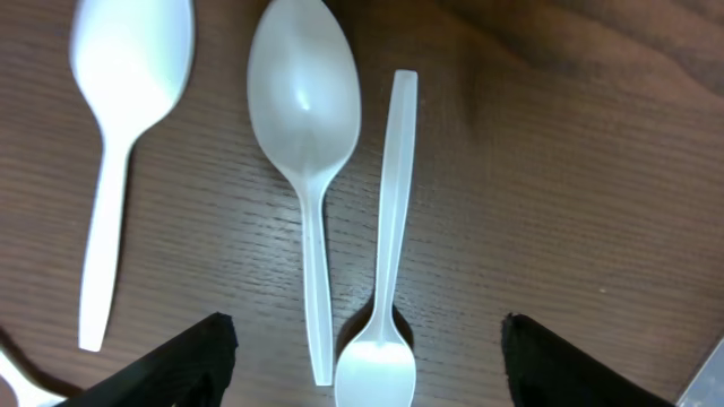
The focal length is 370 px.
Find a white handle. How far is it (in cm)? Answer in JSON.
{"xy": [104, 235], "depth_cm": 14.9}
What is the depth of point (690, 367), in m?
0.183
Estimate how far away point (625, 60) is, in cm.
13.1
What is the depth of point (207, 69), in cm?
12.9
